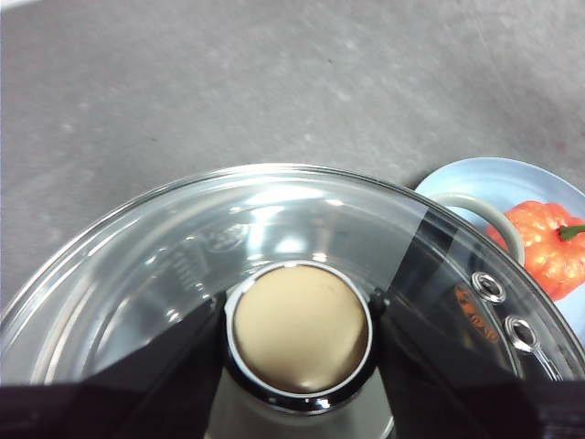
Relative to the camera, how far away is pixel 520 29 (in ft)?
1.872

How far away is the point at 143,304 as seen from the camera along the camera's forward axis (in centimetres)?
21.1

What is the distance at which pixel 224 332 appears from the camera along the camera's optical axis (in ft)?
0.371

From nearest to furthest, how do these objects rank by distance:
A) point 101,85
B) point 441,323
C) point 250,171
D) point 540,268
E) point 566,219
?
point 441,323, point 250,171, point 540,268, point 566,219, point 101,85

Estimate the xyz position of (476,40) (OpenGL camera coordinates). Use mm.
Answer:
(234, 237, -551)

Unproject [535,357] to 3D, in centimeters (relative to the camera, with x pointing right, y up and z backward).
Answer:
(9.8, -5.7, -17.4)

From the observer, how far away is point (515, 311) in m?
0.186

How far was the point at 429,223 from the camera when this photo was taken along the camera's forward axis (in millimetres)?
216

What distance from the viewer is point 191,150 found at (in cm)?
42.2

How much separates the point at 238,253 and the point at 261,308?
0.114 metres

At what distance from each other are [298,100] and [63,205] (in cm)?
26.3

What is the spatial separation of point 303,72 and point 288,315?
17.10 inches

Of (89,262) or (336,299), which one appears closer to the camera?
(336,299)

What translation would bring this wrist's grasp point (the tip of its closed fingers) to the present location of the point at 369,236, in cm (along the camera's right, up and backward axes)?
(3.8, 1.8, -8.9)

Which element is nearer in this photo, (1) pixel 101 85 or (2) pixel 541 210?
(2) pixel 541 210

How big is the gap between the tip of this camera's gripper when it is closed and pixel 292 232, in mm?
97

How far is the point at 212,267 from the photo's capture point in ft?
0.731

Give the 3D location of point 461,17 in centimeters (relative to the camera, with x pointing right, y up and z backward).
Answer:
(22.3, 28.0, -57.6)

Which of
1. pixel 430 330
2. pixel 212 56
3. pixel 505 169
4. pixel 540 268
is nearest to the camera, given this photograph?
pixel 430 330

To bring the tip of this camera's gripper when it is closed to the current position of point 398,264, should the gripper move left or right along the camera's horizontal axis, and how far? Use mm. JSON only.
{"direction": "right", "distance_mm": 51}

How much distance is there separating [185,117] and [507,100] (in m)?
0.373

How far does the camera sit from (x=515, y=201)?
16.15 inches

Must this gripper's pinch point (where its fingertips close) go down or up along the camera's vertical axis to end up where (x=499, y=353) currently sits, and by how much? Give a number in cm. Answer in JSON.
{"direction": "down", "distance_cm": 3.0}

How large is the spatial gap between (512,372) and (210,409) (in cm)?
13.0

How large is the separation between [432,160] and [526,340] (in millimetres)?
287

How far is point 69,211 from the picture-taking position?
14.85 inches

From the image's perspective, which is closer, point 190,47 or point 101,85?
point 101,85
